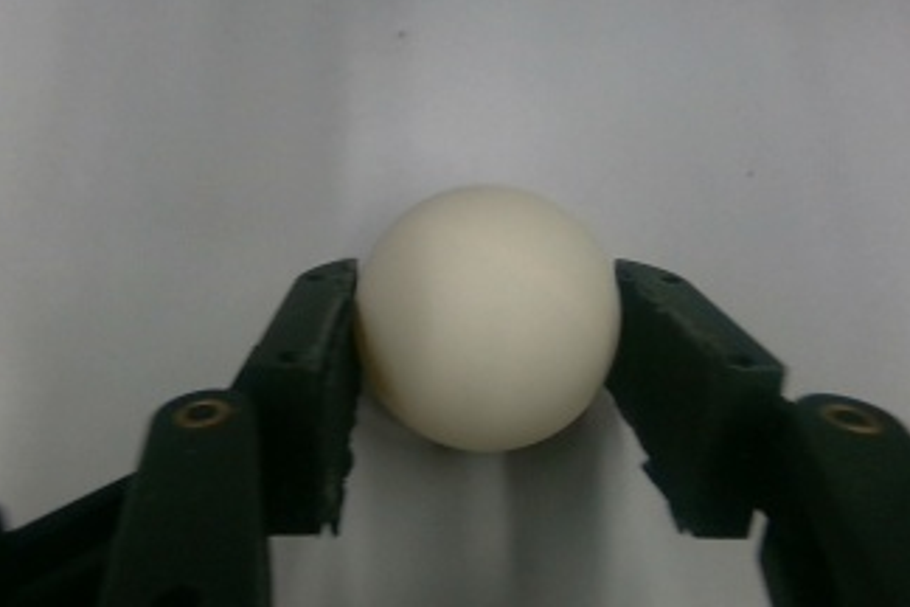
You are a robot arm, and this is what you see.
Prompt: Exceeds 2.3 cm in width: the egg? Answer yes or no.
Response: Yes

